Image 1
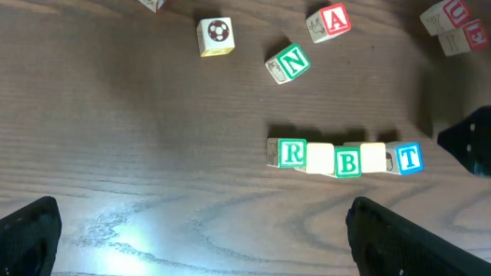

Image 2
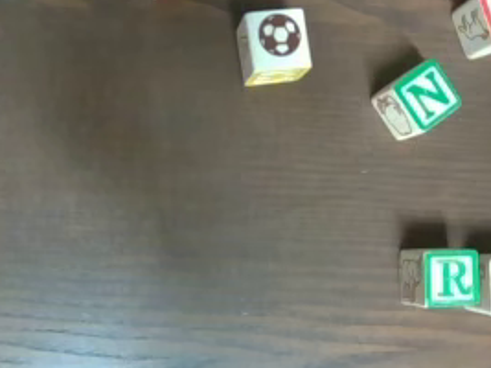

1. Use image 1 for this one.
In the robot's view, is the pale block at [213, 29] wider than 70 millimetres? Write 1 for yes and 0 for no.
0
